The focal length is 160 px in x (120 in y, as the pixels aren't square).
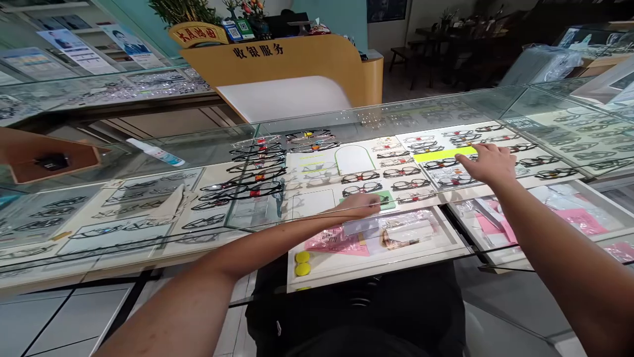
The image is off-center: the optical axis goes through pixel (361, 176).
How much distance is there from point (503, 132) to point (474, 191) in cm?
49.1

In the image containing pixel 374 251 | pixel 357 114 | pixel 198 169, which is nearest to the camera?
pixel 374 251

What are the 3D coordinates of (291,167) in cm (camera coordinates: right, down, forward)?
(-30.5, -5.1, 69.1)

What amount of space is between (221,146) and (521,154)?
1.456 metres

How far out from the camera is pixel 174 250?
19.79 inches

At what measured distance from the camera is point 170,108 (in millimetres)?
1676

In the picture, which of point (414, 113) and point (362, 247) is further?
point (414, 113)

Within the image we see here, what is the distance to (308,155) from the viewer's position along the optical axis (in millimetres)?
723

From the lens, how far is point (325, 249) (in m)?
0.518

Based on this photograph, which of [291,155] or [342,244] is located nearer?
[342,244]

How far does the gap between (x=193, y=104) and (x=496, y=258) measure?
2.728m

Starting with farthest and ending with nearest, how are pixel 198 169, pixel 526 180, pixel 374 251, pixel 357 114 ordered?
pixel 357 114
pixel 198 169
pixel 526 180
pixel 374 251

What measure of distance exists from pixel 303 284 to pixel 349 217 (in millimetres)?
286

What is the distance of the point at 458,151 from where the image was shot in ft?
2.260

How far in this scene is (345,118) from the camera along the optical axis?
940 millimetres

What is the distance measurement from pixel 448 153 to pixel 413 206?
1.188 feet

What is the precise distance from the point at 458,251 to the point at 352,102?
1703 millimetres

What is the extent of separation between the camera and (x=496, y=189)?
12.27 inches

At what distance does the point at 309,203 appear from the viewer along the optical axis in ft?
1.830

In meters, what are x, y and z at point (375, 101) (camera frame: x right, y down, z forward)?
(0.154, -1.047, 1.656)

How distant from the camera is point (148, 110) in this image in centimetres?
176.5

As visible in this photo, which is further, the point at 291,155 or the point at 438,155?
the point at 291,155

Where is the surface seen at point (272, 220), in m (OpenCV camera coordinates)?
(-0.294, 0.192, 0.523)
